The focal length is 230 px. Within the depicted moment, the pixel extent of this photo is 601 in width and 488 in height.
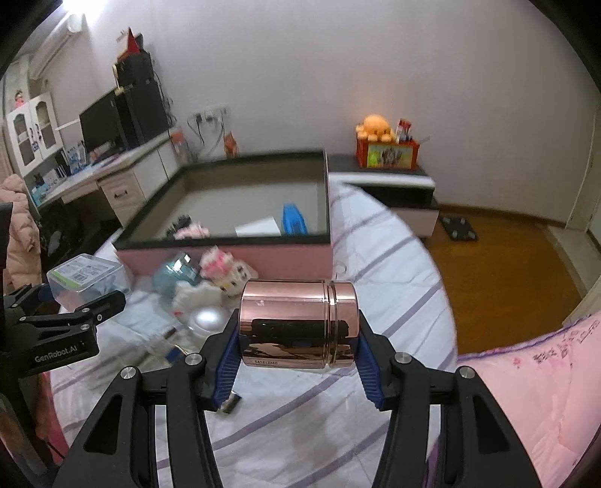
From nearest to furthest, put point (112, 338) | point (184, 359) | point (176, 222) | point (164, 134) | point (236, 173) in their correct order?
point (184, 359) < point (112, 338) < point (176, 222) < point (236, 173) < point (164, 134)

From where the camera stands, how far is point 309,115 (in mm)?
1140

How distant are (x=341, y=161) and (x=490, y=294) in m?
1.126

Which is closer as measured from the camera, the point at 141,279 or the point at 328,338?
the point at 328,338

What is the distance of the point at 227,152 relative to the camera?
3.798 feet

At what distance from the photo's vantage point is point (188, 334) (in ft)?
0.570

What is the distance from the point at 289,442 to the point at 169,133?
1.520 m

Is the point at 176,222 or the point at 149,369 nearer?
the point at 149,369

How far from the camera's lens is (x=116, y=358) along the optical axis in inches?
6.98

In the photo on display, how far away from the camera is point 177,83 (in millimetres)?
973

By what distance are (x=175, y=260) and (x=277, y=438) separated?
0.640 feet

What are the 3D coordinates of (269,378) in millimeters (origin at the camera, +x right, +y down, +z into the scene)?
(-21, 97, 168)

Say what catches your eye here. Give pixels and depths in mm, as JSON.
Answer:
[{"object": "rose-gold metal canister", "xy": [299, 326], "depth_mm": 93}, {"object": "silver ball", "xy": [209, 319], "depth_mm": 177}, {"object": "white card", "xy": [258, 226], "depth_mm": 271}, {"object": "desk", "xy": [123, 164], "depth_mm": 821}]

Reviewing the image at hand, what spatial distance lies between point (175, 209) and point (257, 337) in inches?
14.52

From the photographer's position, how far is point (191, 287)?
0.630 ft

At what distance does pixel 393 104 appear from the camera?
1.025 meters

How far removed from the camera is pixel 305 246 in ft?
0.687

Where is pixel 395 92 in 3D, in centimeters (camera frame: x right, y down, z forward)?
(55.9, -92.7, 97.1)
